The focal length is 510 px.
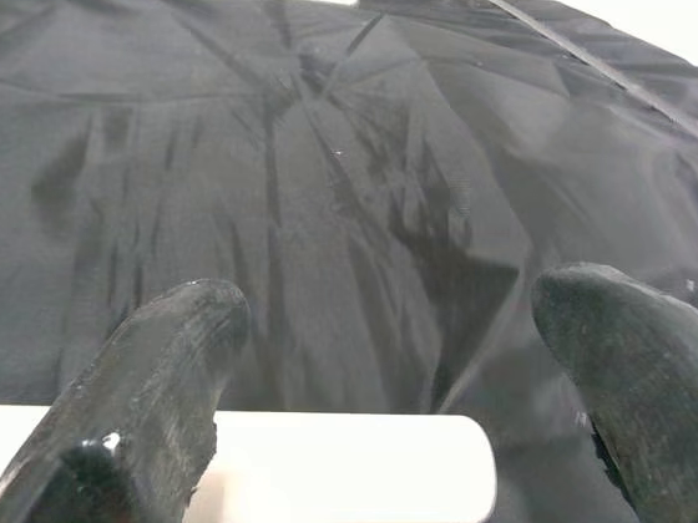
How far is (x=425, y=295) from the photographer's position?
0.571 ft

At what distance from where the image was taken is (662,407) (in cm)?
6.7

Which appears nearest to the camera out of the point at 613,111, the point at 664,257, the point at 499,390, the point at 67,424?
the point at 67,424

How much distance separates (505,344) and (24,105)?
0.246 meters

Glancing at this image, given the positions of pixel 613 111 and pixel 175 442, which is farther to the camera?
pixel 613 111

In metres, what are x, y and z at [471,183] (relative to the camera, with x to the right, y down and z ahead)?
(0.055, -0.035, 0.224)

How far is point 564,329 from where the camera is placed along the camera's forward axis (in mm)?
93

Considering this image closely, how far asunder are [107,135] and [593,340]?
220 mm

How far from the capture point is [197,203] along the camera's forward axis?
20.0cm

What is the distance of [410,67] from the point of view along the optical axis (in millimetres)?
334

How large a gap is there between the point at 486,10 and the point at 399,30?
0.552 feet

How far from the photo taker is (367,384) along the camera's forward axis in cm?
15.2

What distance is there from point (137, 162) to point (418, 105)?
0.157 meters

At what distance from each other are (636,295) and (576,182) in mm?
174

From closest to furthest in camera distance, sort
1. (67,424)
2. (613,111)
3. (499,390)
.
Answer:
(67,424) < (499,390) < (613,111)

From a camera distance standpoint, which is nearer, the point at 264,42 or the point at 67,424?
the point at 67,424

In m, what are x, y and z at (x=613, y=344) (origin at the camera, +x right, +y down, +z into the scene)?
(0.041, 0.013, 0.077)

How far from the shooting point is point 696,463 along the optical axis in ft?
0.203

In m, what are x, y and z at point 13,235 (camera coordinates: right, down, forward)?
(-0.115, -0.009, 0.172)

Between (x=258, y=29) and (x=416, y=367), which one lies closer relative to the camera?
(x=416, y=367)

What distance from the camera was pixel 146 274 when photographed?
170 millimetres

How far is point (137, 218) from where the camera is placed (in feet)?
0.619

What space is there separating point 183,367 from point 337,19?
0.399 m
